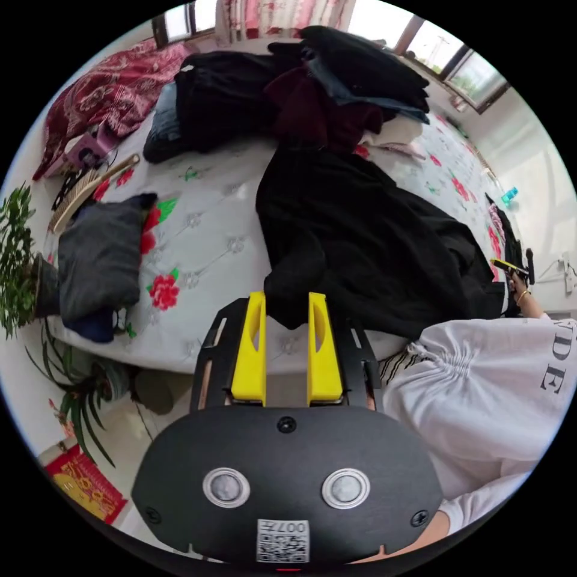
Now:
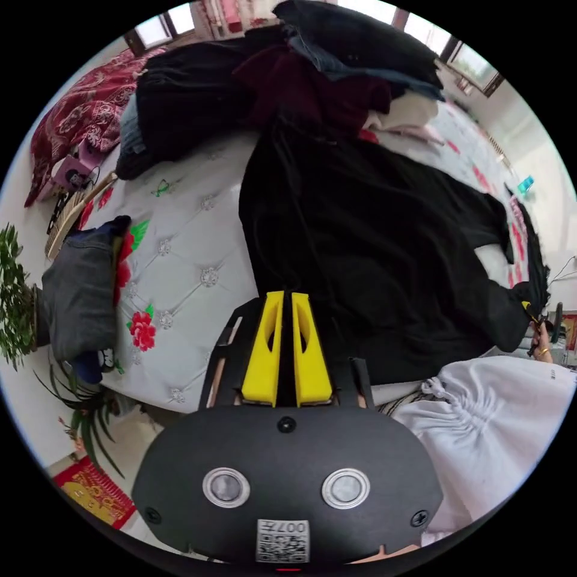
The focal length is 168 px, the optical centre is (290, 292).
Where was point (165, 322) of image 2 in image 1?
[190, 282]
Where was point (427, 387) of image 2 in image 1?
[412, 349]
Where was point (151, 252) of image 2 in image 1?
[180, 224]
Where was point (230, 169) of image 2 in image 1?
[253, 166]
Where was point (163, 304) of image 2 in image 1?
[190, 267]
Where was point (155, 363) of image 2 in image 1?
[175, 321]
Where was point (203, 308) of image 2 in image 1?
[228, 270]
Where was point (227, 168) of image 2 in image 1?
[250, 165]
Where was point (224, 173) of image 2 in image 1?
[247, 168]
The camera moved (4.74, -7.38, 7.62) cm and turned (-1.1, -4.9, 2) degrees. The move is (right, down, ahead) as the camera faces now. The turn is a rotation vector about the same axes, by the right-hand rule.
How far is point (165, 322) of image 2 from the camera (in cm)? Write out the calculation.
In image 1: (190, 282)
Lens distortion: too large to triangulate
Depth ~ 25.4 cm
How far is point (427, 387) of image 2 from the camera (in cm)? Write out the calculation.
In image 1: (412, 349)
Lens distortion: too large to triangulate
Depth ~ 23.6 cm
